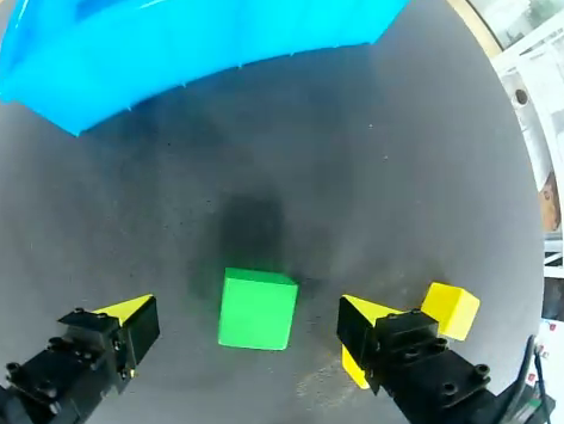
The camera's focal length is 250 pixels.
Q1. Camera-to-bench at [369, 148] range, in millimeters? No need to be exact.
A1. 137 mm

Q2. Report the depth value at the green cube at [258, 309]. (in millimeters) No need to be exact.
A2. 93 mm

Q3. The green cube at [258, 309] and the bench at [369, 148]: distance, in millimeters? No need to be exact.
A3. 105 mm

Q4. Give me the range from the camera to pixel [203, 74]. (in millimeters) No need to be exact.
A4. 123 mm

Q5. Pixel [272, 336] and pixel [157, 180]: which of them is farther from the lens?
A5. pixel [157, 180]

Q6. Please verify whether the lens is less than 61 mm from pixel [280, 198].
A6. no

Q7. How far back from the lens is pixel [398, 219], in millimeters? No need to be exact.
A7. 136 mm

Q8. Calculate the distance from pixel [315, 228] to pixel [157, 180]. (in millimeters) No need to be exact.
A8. 84 mm

